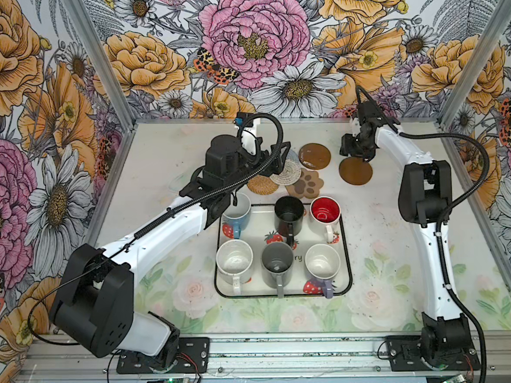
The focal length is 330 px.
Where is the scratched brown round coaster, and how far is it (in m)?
(314, 156), 1.140 m
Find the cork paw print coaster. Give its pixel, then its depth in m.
(309, 184), 1.059 m
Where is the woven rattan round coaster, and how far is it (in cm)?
(261, 184), 105.8 cm
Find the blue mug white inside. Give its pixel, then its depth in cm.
(237, 217), 86.8 cm
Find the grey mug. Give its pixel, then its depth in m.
(277, 259), 0.867 m
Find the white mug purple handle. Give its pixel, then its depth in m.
(322, 261), 0.889 m
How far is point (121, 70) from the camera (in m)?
1.12
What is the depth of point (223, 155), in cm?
61.1
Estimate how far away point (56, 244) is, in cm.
86.1
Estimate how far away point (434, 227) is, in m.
0.68
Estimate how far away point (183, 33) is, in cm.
102.0
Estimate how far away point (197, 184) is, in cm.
64.3
